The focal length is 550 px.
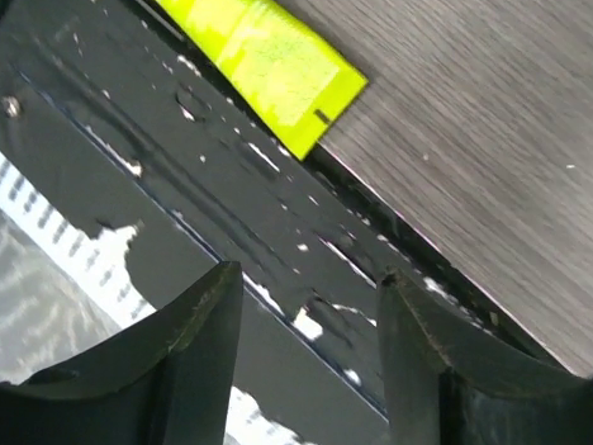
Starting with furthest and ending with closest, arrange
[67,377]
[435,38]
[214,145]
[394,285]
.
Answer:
[214,145], [435,38], [394,285], [67,377]

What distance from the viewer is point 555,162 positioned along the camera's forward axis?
0.198m

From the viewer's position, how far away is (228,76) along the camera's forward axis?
21.7cm

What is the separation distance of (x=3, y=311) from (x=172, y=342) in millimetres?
251

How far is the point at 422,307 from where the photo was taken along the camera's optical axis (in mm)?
108

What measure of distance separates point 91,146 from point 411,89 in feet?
0.489

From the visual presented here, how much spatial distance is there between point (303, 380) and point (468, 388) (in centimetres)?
19.2

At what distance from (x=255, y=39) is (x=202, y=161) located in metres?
0.064

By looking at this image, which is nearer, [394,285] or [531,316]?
[394,285]

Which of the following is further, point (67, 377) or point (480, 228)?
point (480, 228)

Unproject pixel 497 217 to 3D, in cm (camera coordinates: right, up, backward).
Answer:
(7.8, 0.2, -21.0)

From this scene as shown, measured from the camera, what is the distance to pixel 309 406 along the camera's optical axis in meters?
0.251

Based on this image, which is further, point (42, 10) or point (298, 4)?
point (42, 10)

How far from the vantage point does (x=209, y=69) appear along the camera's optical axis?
0.236 meters

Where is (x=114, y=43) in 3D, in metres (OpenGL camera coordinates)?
(-0.081, 0.080, -0.247)

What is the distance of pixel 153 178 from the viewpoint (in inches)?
10.03

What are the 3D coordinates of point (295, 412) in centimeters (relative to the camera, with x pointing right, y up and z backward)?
(0.0, -8.7, -25.4)

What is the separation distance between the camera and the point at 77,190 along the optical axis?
267 mm

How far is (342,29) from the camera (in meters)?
0.214

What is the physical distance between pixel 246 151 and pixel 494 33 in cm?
11.0

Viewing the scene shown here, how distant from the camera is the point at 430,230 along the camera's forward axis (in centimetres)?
21.9

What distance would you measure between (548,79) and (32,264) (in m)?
0.256

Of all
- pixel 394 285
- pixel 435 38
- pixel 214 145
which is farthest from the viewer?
pixel 214 145
